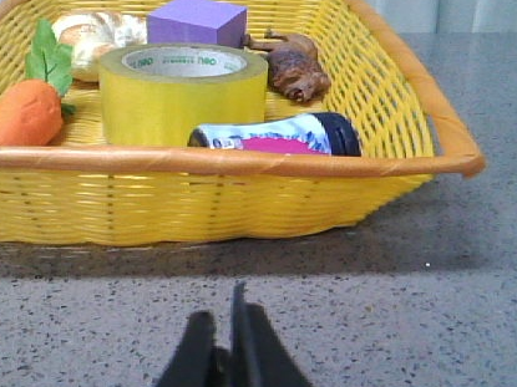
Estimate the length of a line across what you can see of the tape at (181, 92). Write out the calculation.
True size ≈ 10.6 cm
Edges: (100, 95), (267, 95)
Size in the image = 267 - 100 = 167 px
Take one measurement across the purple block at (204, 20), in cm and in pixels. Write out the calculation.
True size ≈ 8.0 cm
Edges: (147, 18), (247, 23)
Size in the image = √((247 - 147)² + (23 - 18)²) = 100 px
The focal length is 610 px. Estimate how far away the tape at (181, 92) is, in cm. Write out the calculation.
Distance = focal length · true size / size in the image = 610 · 10.6 / 167 = 38.7 cm
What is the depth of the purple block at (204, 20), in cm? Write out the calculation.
Distance = focal length · true size / size in the image = 610 · 8.0 / 100 = 48.8 cm
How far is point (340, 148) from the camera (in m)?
0.296
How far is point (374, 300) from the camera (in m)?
0.264
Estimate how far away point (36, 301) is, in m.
0.265
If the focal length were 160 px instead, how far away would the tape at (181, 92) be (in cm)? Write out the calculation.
Distance = focal length · true size / size in the image = 160 · 10.6 / 167 = 10.2 cm
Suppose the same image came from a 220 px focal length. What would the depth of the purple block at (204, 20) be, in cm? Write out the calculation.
Distance = focal length · true size / size in the image = 220 · 8.0 / 100 = 17.6 cm
